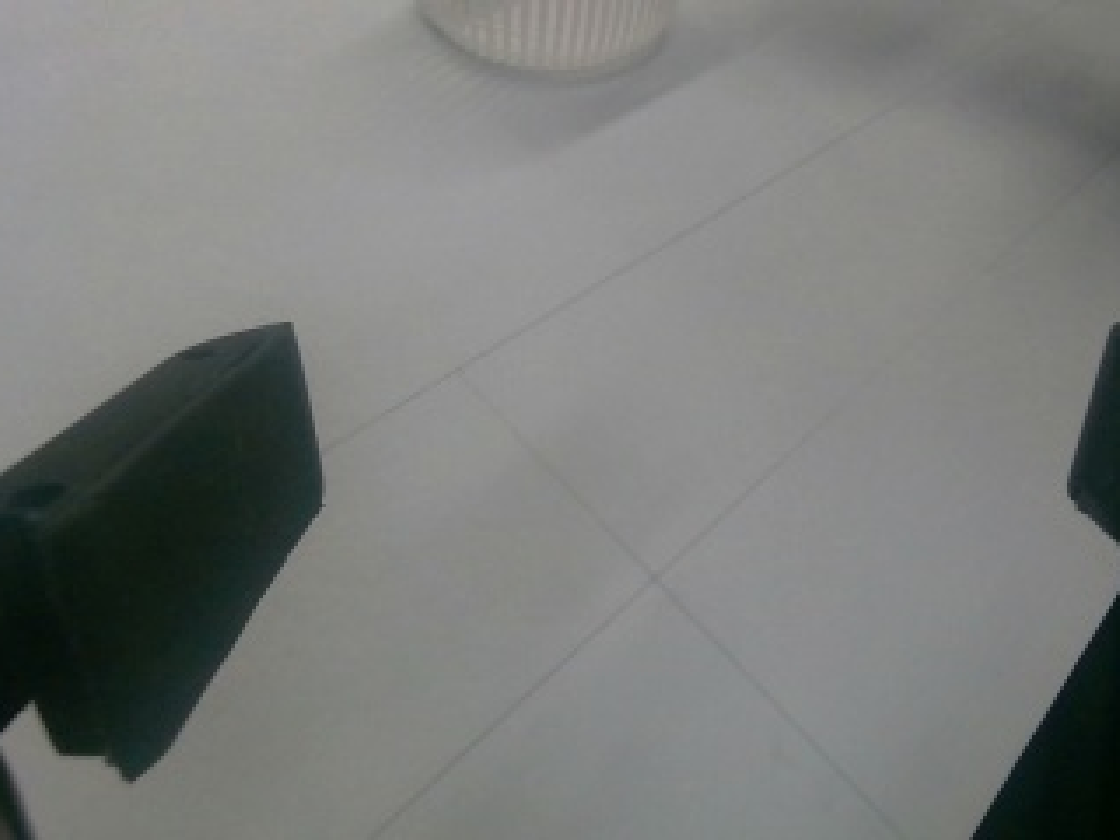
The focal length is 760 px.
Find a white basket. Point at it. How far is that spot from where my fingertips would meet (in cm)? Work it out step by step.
Where the fingertips would meet: pixel (681, 387), depth ≈ 10.8 cm
White basket: pixel (551, 36), depth ≈ 31.8 cm
Ahead = object depth - fingertip depth = 31.8 - 10.8 = 21.0 cm
Right of the fingertips ≈ -4.5 cm
Down from the fingertips ≈ -15.7 cm
Distance = √(ahead² + right² + down²) = √(21.0² + (-4.5)² + (-15.7)²) = 26.6 cm
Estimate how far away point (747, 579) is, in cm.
22.9
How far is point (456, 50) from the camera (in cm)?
33.4
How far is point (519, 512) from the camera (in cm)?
22.6
